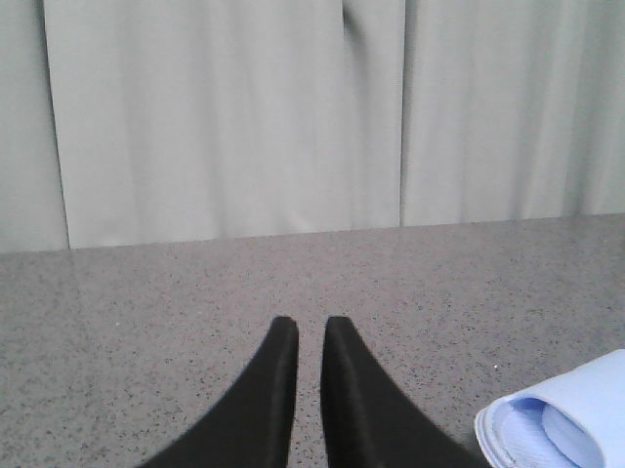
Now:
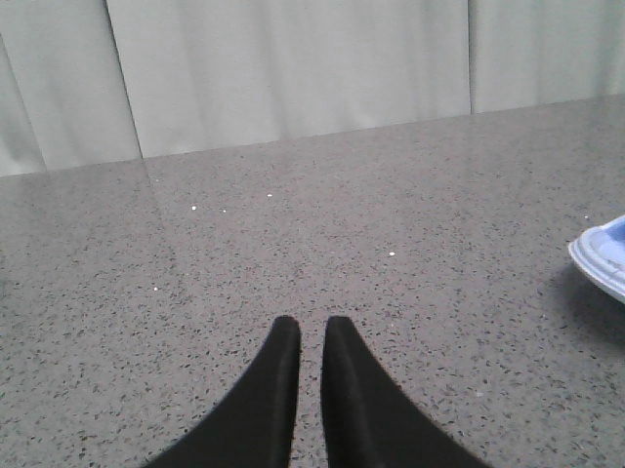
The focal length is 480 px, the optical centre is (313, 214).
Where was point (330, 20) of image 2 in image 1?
[275, 132]
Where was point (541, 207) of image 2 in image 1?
[456, 349]
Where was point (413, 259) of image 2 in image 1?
hidden
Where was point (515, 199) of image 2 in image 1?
[433, 337]
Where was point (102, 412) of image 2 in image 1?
out of view
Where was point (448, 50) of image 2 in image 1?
[382, 168]
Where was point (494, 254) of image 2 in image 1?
hidden
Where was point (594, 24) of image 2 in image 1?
[510, 156]
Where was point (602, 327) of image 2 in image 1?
out of view
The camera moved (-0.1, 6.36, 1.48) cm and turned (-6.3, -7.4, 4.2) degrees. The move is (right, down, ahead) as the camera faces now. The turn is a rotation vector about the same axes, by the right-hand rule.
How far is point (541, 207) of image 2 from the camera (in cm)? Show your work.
Same point in image 1: (456, 349)
Lens distortion: small
Corrected for the turn = (456, 349) rotated by (6.3, 7.4, -4.2) degrees = (530, 285)
Shift in y = 285 - 207 = 78 px
Pixels from centre = 285 - 214 = 71 px
Depth = (focal length * move down - pixels from centre * move ahead) / shift = (480 * 6.36 - 71 * 1.48) / 78 = (3052.8 - 105.08) / 78 = 2947.72 / 78 = 37.8 cm
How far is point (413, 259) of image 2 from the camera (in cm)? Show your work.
Same point in image 1: hidden, so can't triangulate
Estimated depth ≈ 32.9 cm
